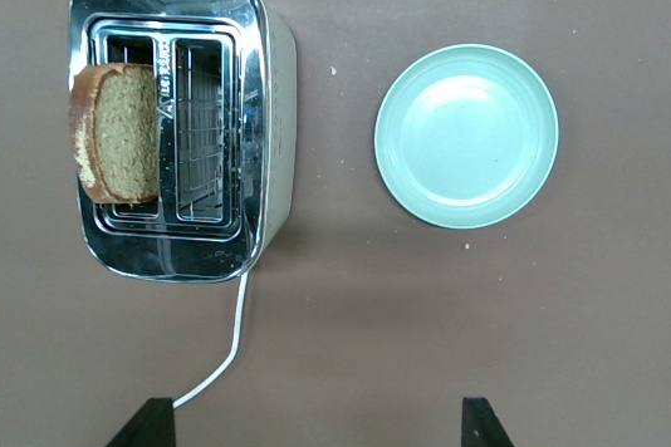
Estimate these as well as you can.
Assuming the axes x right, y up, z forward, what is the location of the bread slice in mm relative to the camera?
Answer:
(-169, 91, 344)
